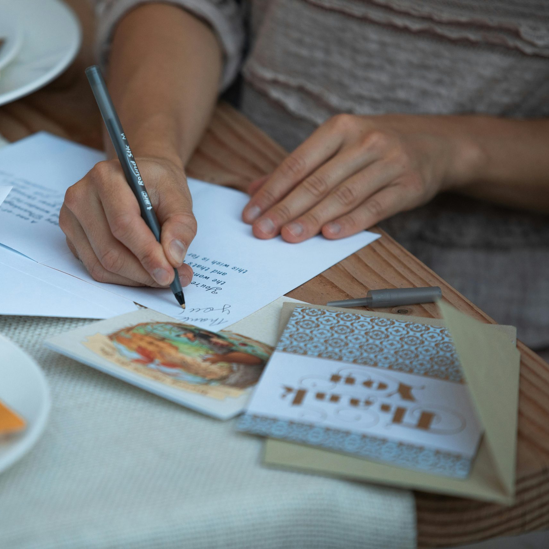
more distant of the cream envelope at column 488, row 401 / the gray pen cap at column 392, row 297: the gray pen cap
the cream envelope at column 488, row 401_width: 0.118 metres
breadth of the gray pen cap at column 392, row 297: 0.010 metres
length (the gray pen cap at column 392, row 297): 0.066 metres
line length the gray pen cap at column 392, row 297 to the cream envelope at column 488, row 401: 0.120 metres
